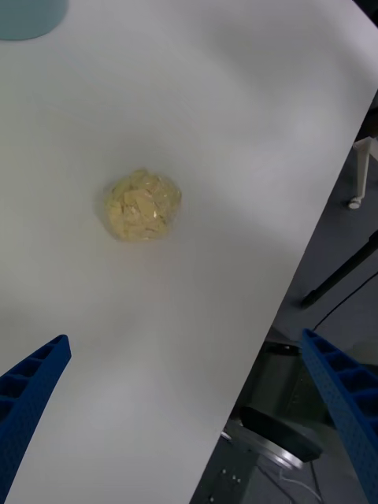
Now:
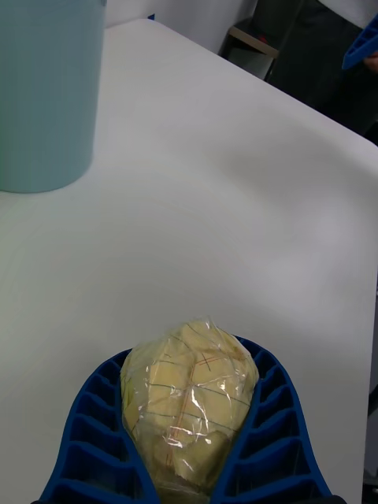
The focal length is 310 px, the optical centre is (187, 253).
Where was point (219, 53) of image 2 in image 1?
out of view
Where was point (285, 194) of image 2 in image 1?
[271, 84]
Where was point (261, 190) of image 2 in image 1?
[247, 76]
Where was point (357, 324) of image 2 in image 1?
[301, 221]
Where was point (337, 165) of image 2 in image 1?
[335, 61]
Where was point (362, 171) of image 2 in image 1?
[360, 72]
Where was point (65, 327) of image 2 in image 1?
[37, 183]
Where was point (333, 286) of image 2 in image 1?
[291, 184]
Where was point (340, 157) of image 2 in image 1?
[342, 52]
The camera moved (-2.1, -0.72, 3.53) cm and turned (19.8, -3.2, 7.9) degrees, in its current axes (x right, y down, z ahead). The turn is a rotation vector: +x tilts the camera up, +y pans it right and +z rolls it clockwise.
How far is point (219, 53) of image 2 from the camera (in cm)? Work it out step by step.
Same point in image 1: out of view, so can't triangulate
Depth by eye ≈ 120.7 cm
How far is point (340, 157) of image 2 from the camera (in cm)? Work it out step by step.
Same point in image 1: (342, 52)
Lens distortion: small
Corrected for the turn = (342, 52) rotated by (-19.8, 3.2, -7.9) degrees = (320, 160)
Disparity in x = 320 - 340 = -20 px
Pixels from centre = 320 - 187 = 133 px
Depth = (focal length · move right - pixels from centre · move ahead) / disparity = (310 · (-2.1) - 133 · 3.53) / (-20) = (-651 - 469.49) / (-20) = -1120.49 / (-20) = 56.0 cm
